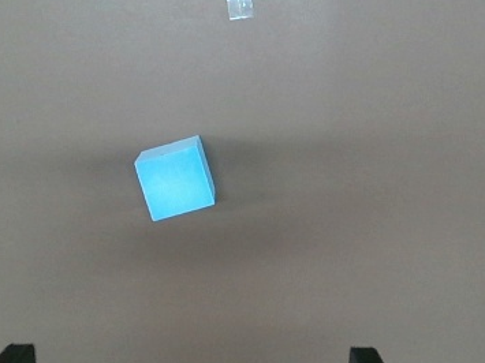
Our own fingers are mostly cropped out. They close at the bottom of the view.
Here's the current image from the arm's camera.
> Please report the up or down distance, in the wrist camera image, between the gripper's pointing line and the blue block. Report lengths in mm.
up: 19 mm
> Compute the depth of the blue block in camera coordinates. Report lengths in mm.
approx. 491 mm
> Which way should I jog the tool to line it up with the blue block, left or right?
left
